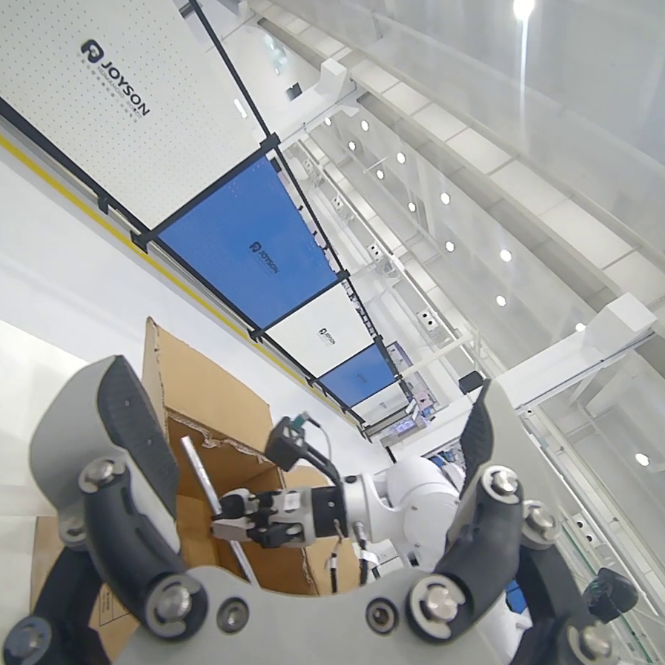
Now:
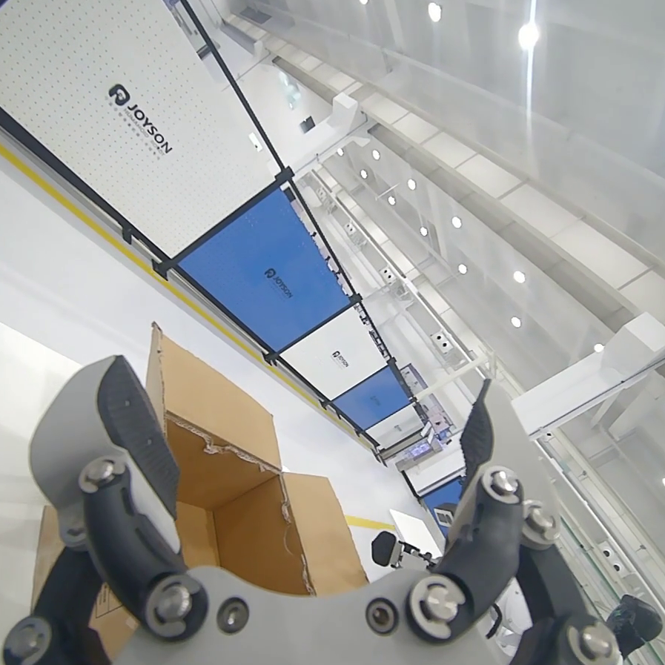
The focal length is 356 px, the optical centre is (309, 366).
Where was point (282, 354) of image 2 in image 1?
[268, 331]
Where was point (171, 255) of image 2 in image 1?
[151, 226]
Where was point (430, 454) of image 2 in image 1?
[414, 430]
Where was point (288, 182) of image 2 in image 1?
[274, 151]
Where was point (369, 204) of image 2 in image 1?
[357, 177]
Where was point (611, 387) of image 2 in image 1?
[591, 366]
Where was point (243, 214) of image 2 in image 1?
[227, 184]
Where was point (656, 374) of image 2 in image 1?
[635, 353]
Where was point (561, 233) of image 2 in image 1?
[549, 212]
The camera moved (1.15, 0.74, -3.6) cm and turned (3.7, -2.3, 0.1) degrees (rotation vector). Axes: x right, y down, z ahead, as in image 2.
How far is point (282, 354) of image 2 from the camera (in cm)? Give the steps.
Match in image 1: (268, 331)
Lens distortion: small
Without the rotation = (268, 331) rotated by (-3.7, 2.3, -0.1) degrees = (283, 354)
Disparity in x = 283 − 282 = 1 px, too small to triangulate
Estimated depth ≈ 358.4 cm
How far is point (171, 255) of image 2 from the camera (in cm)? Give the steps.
Match in image 1: (151, 226)
Lens distortion: small
Without the rotation = (151, 226) rotated by (-3.7, 2.3, -0.1) degrees = (171, 254)
Disparity in y = 254 − 255 = -1 px, too small to triangulate
Estimated depth ≈ 245.8 cm
